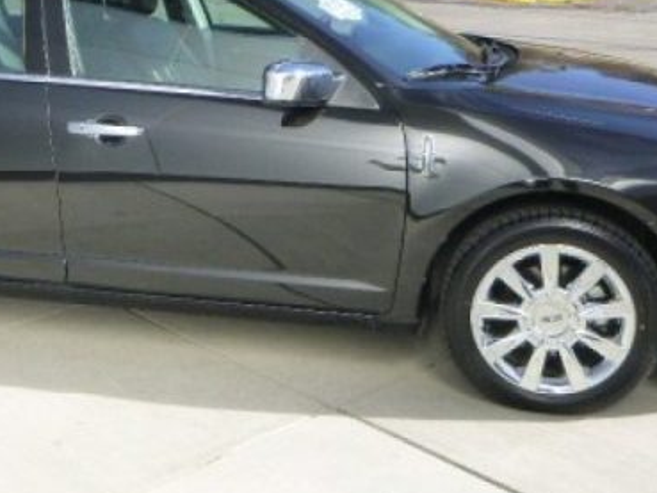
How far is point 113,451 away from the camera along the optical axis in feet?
10.6

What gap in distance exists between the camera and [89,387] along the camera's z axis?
11.8 feet

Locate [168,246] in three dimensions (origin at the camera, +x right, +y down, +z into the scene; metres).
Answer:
(-0.53, 0.00, 3.55)

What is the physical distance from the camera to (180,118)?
345 cm

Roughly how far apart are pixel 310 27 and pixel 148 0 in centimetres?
59

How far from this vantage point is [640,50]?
1226cm

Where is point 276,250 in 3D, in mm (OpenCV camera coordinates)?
(-167, 11, 3482)

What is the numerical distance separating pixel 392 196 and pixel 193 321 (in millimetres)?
1161

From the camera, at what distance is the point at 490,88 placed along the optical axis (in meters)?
3.53

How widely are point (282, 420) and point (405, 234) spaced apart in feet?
2.29

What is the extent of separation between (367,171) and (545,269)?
0.62m

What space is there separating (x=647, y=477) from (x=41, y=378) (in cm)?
193

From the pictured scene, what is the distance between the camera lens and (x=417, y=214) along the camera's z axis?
3366 millimetres

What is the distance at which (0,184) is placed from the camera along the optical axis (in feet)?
11.8

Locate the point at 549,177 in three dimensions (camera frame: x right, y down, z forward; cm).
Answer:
(65, -21, 329)

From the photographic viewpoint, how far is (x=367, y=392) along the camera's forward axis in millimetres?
3634

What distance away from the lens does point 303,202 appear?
134 inches

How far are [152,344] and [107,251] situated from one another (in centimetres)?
49
